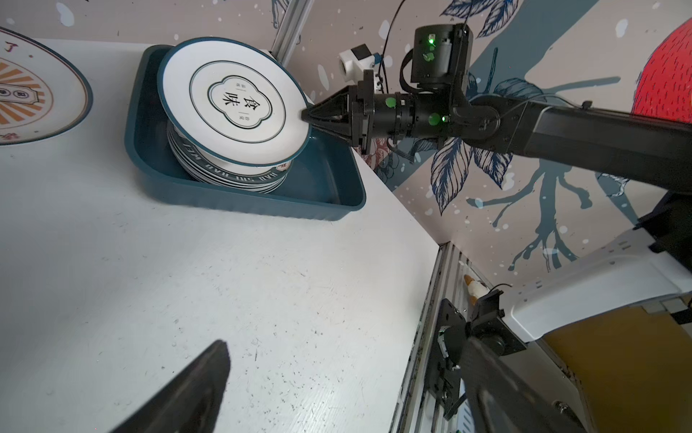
the spot at pixel <226, 24> behind the spot at pixel <557, 150> (depth): 28.3 centimeters
straight-line distance the spot at pixel <429, 276> to the spot at pixel <425, 223>: 20.1 centimeters
viewer distance to the spot at pixel <429, 276>: 58.2 centimeters
range the spot at pixel <226, 24> to the spot at pixel <557, 150>: 66.6 centimeters
distant one of the spot at pixel <600, 147>, the spot at pixel <308, 393>: the spot at pixel <308, 393>
the spot at pixel <600, 147> distance from the spot at pixel <308, 393>: 41.6 centimeters
